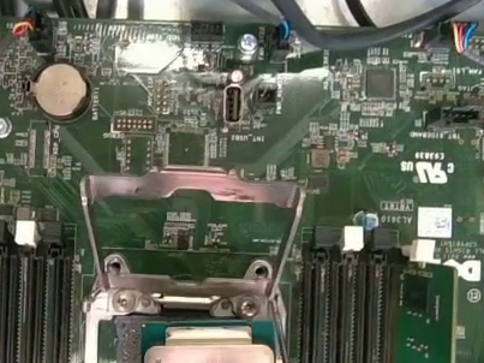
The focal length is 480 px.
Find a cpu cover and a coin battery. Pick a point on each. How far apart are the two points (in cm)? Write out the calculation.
Cpu cover: at (193, 189), depth ≈ 18.4 cm
Coin battery: at (61, 93), depth ≈ 17.9 cm
Gap in the image plane ≈ 6.1 cm
Depth gap = 18.4 − 17.9 = 0.5 cm
Distance = √(gap in the image plane² + depth gap²) = √(6.1² + 0.5²) = 6.1 cm
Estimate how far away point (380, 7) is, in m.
0.198
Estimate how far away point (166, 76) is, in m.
0.185
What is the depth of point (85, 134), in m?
0.185
